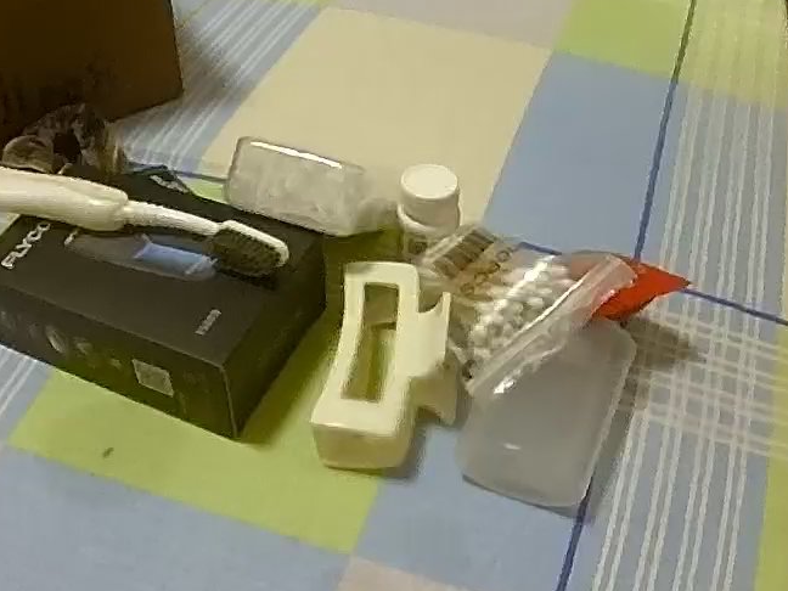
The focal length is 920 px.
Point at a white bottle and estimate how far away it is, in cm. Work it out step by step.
Location: (431, 193)
Endpoints: (425, 165), (430, 242)
Size in the image = sqrt((430 - 425)**2 + (242 - 165)**2) = 77 px
Actual size ~ 3.4 cm
Depth = focal length * actual size / size in the image = 920 * 3.4 / 77 = 40.6 cm
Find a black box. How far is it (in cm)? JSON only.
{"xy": [140, 314], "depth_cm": 34.4}
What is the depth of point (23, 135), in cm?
44.0
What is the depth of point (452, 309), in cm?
34.6
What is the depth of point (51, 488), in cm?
35.4
